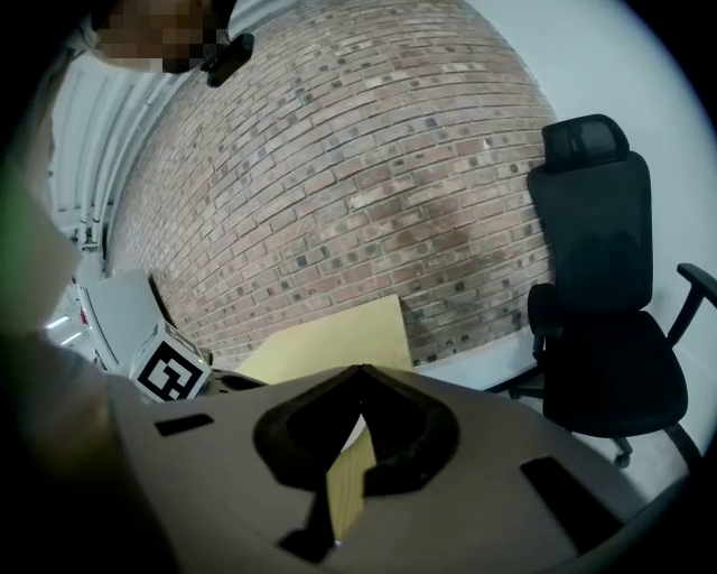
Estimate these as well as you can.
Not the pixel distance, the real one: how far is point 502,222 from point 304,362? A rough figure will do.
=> 80 centimetres.
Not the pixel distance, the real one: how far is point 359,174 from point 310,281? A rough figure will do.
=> 44 centimetres.
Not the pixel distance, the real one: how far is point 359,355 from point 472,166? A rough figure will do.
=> 70 centimetres.
